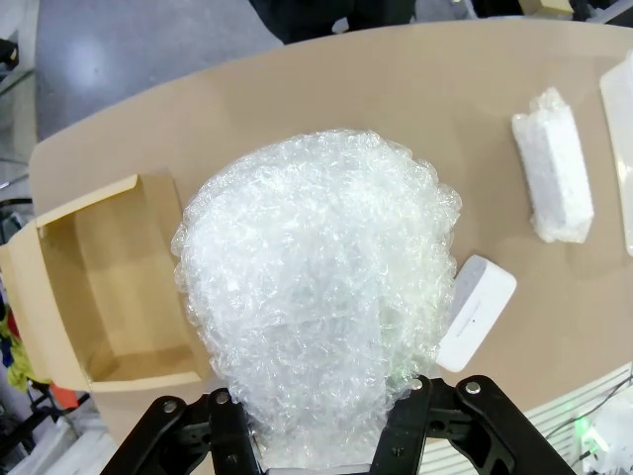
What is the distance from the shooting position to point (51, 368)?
394 mm

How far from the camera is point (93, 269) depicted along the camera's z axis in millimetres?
453

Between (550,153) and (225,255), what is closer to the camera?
(225,255)

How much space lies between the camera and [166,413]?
0.094 meters

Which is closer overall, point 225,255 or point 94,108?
point 225,255

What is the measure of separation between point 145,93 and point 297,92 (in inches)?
8.30

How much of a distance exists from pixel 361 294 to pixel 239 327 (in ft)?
0.107

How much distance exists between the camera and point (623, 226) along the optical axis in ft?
1.392

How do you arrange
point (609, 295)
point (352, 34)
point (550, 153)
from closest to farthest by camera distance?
point (550, 153)
point (352, 34)
point (609, 295)

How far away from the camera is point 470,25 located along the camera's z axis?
15.71 inches

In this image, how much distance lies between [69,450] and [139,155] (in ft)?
5.678

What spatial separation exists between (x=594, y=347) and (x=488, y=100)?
0.430 metres

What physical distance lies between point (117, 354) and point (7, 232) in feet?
4.292

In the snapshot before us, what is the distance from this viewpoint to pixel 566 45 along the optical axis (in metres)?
0.393

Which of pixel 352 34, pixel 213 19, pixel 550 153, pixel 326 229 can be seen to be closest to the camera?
pixel 326 229

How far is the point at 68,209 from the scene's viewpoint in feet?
1.168

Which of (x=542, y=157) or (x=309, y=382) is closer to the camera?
(x=309, y=382)

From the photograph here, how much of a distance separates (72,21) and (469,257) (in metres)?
2.004

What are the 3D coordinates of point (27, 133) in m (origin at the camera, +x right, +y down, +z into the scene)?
(-1.466, -0.552, 1.316)

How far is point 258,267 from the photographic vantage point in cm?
8.8

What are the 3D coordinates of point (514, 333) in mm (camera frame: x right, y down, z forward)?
(280, 130, 452)

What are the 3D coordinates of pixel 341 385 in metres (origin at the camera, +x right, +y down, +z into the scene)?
(0.006, 0.038, 0.091)

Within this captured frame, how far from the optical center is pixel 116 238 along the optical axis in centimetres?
44.8
